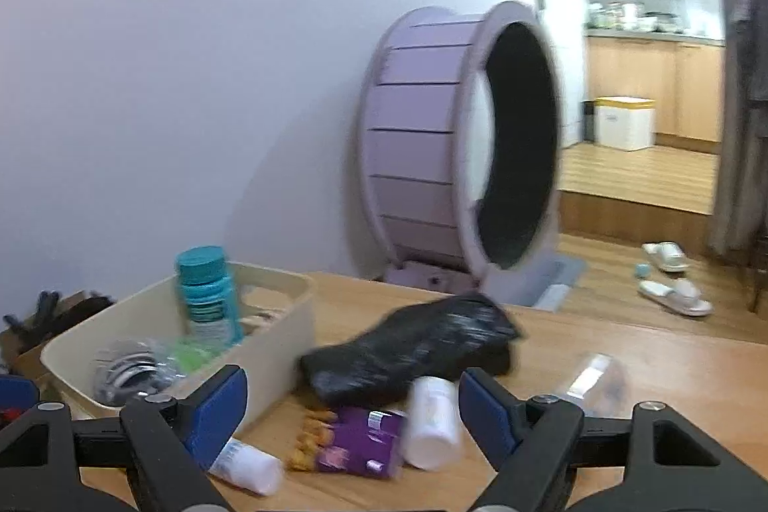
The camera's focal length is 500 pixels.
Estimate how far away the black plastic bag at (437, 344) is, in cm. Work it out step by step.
Real size ~ 15.1 cm
Opposite edges: (306, 378), (514, 325)
Size in the image = sqrt((514 - 306)**2 + (378 - 325)**2) = 215 px
Depth = focal length * real size / size in the image = 500 * 15.1 / 215 = 35.1 cm
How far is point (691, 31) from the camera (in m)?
2.55
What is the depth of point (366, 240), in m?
1.45
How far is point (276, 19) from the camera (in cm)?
103.2
